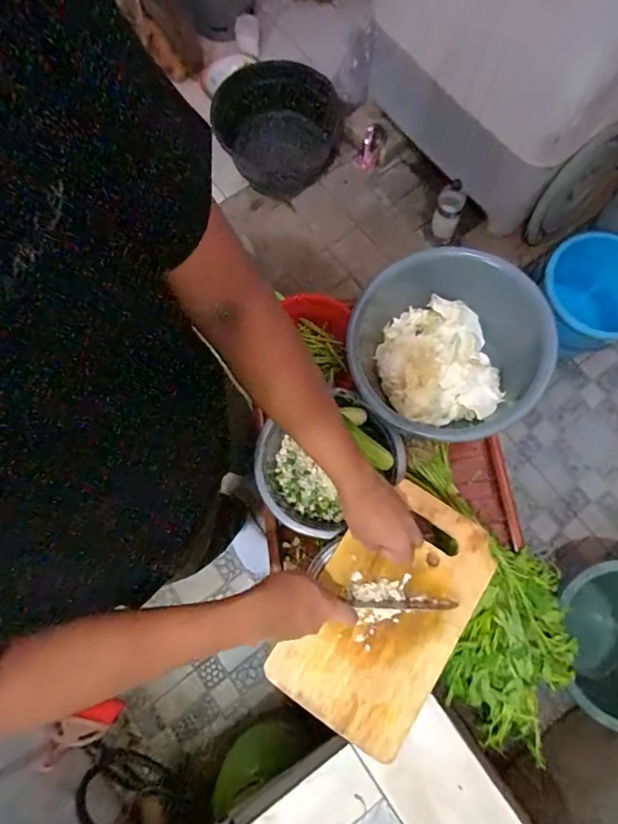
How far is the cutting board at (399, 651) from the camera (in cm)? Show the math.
Edges: (454, 509), (322, 723)
Physical span ~ 30.8 cm
Apparent span = sqrt((454 - 322)**2 + (723 - 509)**2) = 251 px
Focal length ~ 460 px
Distance from the camera = focal length * physical span / apparent span = 460 * 30.8 / 251 = 56.4 cm
